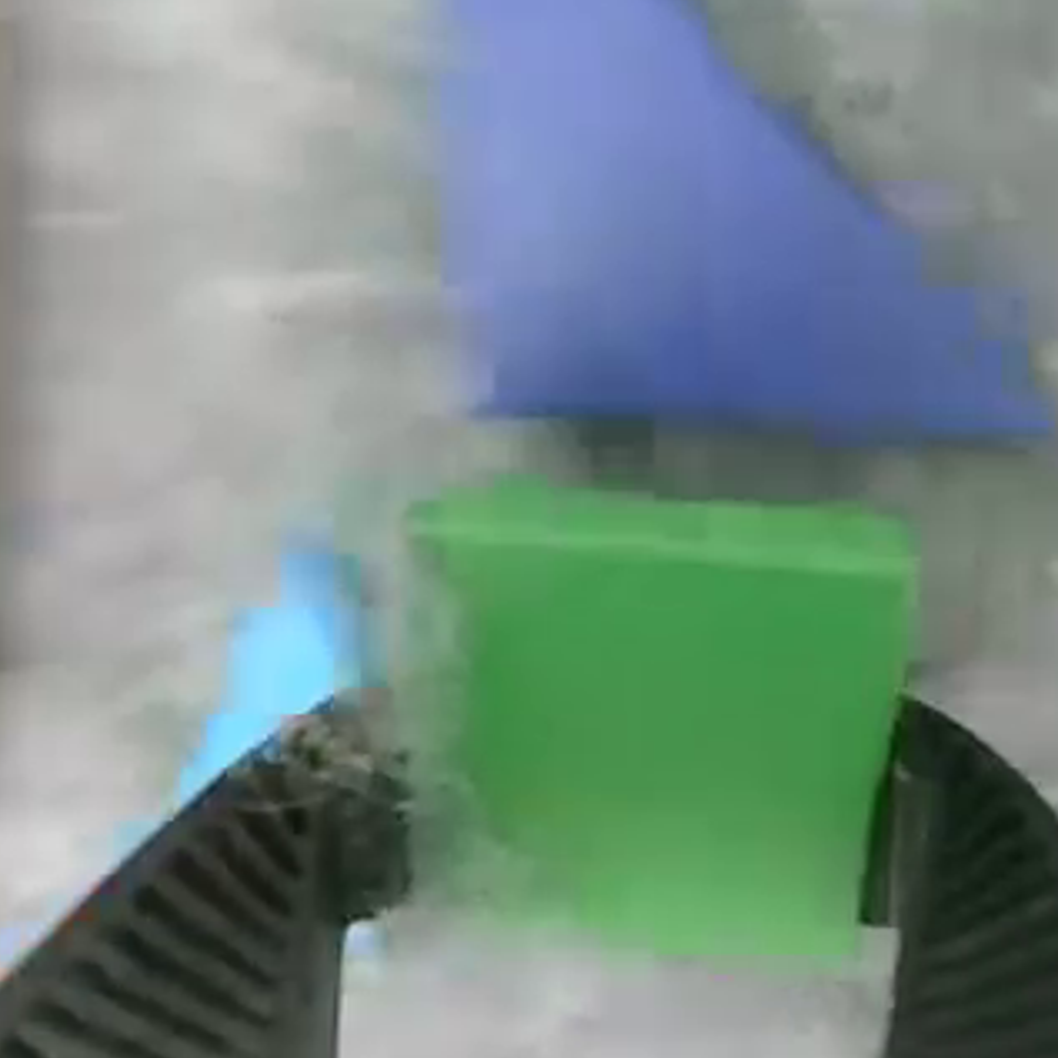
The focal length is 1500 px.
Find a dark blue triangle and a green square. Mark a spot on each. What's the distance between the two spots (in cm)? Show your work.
Dark blue triangle: at (662, 258), depth ≈ 12.3 cm
Green square: at (679, 665), depth ≈ 11.2 cm
Gap across the image ≈ 3.2 cm
Depth gap = 12.3 − 11.2 = 1.1 cm
Straight-line distance = √(gap across the image² + depth gap²) = √(3.2² + 1.1²) = 3.4 cm
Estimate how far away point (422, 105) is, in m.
0.124
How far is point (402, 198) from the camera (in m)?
0.127
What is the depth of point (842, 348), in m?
0.125
